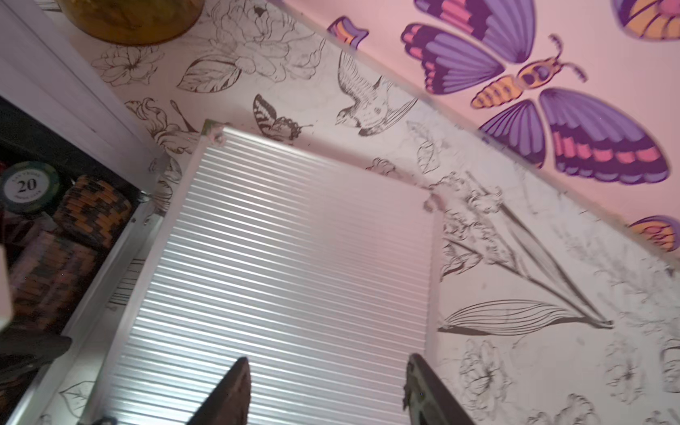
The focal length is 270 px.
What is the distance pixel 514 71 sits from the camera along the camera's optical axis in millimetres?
320

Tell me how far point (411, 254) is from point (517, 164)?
243 mm

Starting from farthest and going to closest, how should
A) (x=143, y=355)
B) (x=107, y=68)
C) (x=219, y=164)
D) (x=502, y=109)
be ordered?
(x=502, y=109) > (x=107, y=68) > (x=219, y=164) > (x=143, y=355)

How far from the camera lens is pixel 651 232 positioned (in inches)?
15.68

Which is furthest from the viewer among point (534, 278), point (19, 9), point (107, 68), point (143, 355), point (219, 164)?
point (534, 278)

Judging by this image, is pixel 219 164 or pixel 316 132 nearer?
pixel 219 164

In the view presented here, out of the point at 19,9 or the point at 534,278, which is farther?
the point at 534,278

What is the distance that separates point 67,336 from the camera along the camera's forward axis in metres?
0.173

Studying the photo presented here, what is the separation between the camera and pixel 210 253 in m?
0.178

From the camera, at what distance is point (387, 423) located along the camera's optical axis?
17.5 cm

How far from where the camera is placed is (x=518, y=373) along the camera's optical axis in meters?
0.277

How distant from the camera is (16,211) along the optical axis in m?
0.187

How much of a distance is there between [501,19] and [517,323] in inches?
11.60

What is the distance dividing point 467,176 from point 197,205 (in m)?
0.298

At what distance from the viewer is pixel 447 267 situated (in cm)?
29.4

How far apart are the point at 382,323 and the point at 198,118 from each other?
0.829 feet

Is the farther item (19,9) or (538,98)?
(538,98)

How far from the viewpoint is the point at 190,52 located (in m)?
0.295

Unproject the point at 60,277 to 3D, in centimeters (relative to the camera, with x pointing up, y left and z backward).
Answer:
(-4.0, 18.3, -17.0)

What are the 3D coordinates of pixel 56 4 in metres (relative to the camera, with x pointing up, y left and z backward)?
(0.200, 0.294, -0.271)

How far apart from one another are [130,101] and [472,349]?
0.408 metres

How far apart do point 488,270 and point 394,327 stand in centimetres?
16.7

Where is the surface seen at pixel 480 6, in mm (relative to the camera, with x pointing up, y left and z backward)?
(196, -143, -288)
